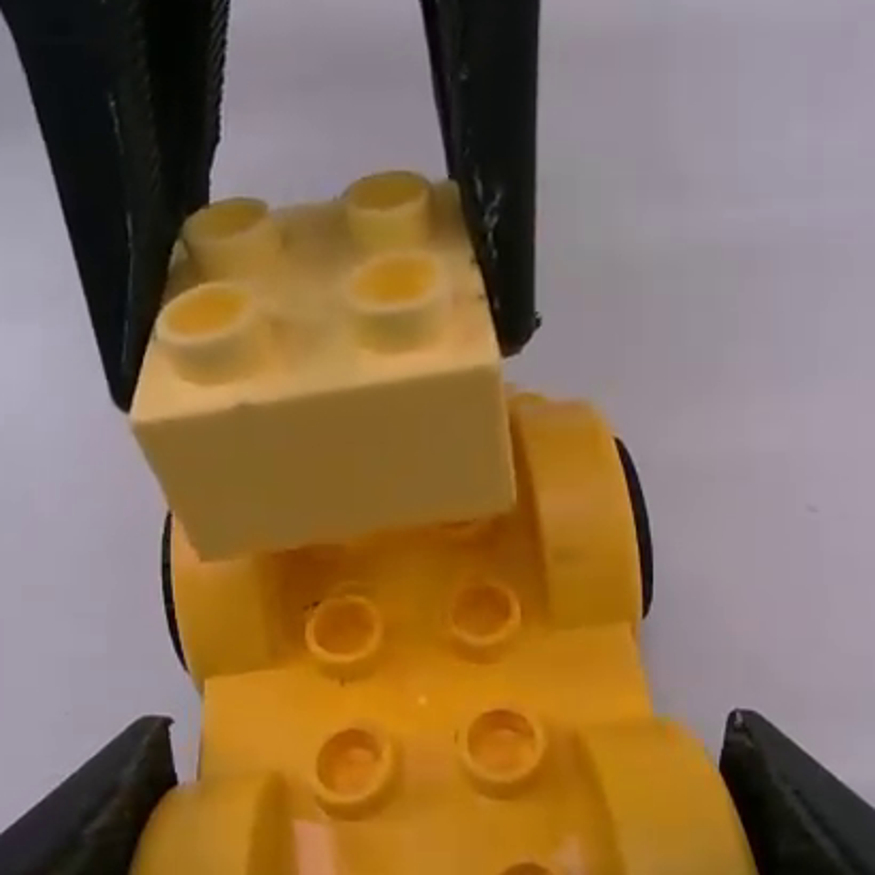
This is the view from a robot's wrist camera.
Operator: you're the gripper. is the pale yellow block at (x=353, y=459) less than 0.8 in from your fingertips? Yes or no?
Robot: No
